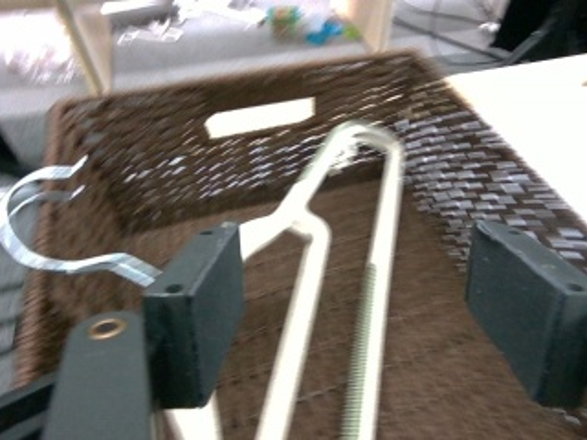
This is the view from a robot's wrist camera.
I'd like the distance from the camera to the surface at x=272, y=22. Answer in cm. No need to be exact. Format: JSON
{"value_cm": 186}
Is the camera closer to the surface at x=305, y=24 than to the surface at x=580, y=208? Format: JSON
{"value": false}
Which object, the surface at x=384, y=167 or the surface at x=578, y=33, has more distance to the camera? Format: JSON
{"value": "surface at x=578, y=33"}
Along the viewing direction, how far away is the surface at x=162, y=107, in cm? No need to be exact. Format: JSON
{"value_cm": 28}
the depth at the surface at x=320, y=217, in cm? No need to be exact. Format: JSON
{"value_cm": 34}
